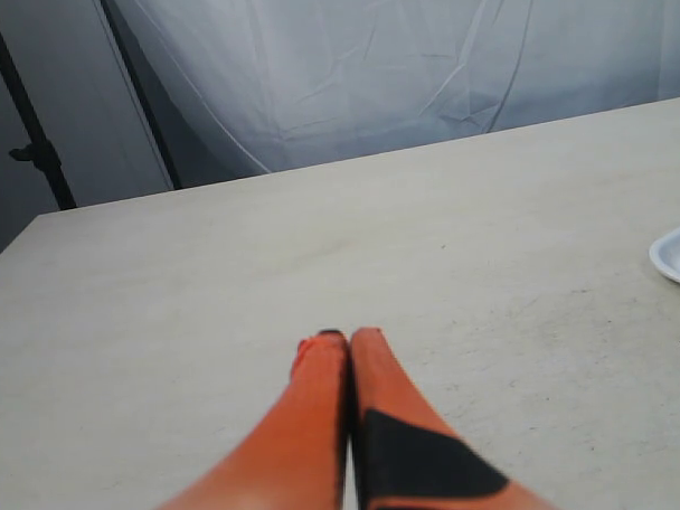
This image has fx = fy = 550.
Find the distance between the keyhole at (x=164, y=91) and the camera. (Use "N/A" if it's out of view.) N/A
Depth of the point at (x=310, y=223) from the viewer? ~59.2 centimetres
How far is the point at (x=132, y=82) away from the point at (x=216, y=195)? ~23.9 centimetres
Which has the larger depth value, the dark stand pole at (x=30, y=128) or the point at (x=372, y=273)? (Use "N/A" if it's out of view.) The dark stand pole at (x=30, y=128)
